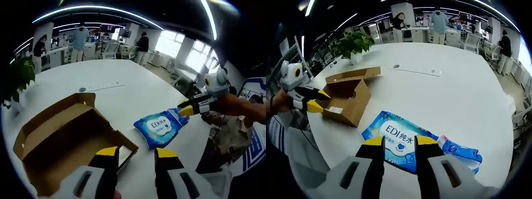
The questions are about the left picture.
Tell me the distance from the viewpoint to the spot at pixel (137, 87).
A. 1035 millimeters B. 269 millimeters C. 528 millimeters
C

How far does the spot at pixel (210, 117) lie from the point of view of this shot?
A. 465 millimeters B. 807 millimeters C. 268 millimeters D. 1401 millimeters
A

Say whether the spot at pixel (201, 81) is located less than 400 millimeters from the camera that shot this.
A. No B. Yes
A

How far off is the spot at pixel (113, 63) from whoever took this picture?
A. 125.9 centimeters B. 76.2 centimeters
B

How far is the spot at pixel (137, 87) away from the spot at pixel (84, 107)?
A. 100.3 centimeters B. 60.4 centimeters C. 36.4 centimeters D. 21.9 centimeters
C

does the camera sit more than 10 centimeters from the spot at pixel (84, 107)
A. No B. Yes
B

